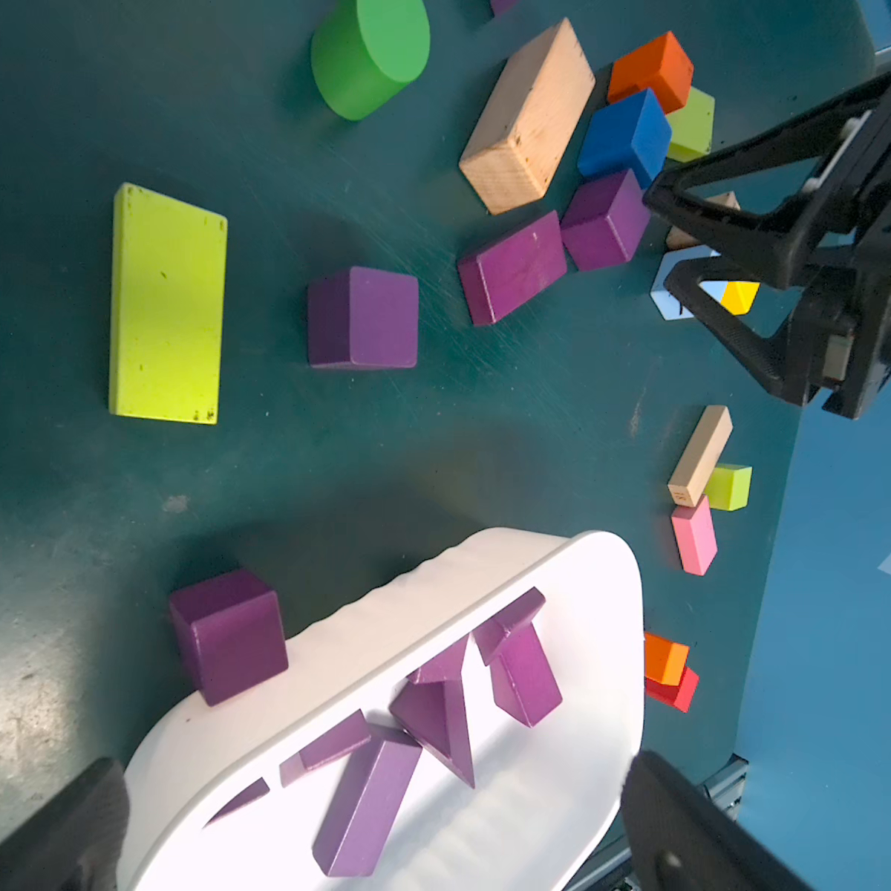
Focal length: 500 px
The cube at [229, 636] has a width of 32 mm.
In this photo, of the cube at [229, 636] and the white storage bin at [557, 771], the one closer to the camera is the cube.
